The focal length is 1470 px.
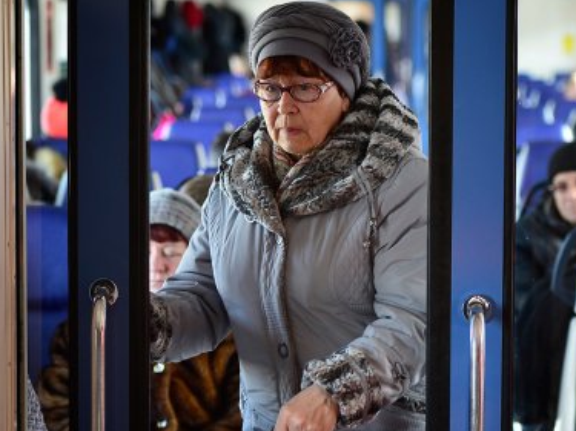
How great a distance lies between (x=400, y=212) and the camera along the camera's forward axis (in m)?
3.12

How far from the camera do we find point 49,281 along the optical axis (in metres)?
2.63

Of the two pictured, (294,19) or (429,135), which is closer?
(429,135)

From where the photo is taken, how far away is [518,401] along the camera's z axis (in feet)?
8.56

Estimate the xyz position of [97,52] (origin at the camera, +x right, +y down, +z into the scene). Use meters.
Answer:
(-0.33, -0.28, 2.57)

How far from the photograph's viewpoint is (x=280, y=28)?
3280 millimetres

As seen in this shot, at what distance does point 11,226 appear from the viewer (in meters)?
2.15

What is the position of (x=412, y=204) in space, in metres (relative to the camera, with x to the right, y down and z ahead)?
(0.26, -0.02, 3.12)

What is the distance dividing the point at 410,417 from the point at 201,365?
34.3 inches

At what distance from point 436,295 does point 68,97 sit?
0.73 meters

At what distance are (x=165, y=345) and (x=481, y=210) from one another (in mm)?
966

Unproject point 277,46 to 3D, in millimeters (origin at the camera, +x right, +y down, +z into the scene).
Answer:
(-24, -379, 3298)

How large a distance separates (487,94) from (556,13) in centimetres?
25

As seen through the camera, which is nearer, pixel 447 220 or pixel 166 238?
pixel 447 220

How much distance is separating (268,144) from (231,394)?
0.96 metres

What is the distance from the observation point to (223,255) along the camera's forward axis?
3.27 m

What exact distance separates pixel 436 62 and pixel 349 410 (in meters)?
0.74

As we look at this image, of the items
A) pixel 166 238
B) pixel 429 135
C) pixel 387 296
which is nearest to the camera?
pixel 429 135

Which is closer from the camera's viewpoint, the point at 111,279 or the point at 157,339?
the point at 111,279

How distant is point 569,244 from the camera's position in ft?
8.55

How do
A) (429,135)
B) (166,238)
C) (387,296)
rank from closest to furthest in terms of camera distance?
(429,135)
(387,296)
(166,238)

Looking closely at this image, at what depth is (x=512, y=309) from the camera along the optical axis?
8.40ft

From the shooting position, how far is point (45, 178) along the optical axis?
2607 millimetres
